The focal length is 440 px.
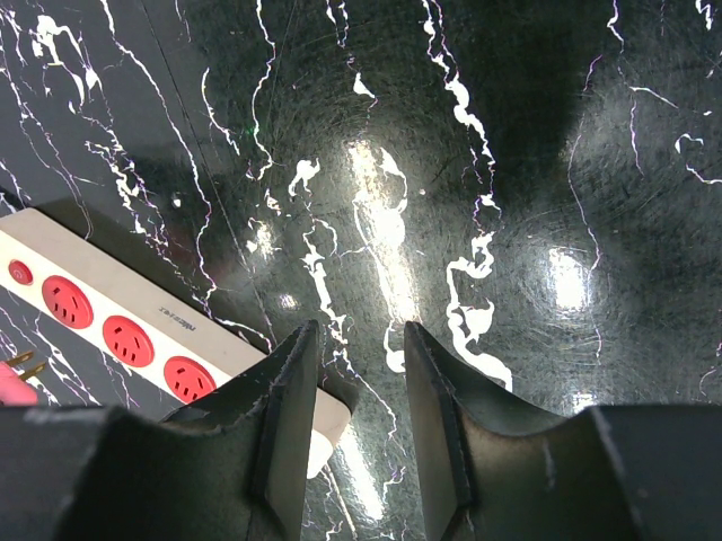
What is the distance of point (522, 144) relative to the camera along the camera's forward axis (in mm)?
175

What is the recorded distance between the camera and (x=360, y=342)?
0.245m

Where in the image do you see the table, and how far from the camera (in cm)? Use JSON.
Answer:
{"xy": [542, 169], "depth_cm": 17.6}

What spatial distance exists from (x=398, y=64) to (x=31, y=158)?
0.765 ft

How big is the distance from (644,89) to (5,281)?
14.02 inches

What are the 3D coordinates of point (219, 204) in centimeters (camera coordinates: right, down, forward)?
(-7.8, -3.8, 23.4)

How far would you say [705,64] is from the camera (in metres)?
0.146

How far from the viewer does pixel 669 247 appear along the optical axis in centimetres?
17.4

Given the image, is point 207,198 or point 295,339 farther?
point 207,198

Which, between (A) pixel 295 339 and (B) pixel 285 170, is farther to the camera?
(B) pixel 285 170

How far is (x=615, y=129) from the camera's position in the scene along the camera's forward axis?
162mm

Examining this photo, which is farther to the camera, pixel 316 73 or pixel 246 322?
pixel 246 322

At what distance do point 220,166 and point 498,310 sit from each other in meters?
0.155

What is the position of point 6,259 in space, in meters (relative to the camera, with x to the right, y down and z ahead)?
(-0.220, -0.009, 0.267)

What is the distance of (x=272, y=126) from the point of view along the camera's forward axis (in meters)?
0.205

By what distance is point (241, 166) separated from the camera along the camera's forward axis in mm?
220

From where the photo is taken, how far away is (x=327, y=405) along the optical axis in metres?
0.262

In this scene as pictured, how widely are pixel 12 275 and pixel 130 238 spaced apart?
0.078m
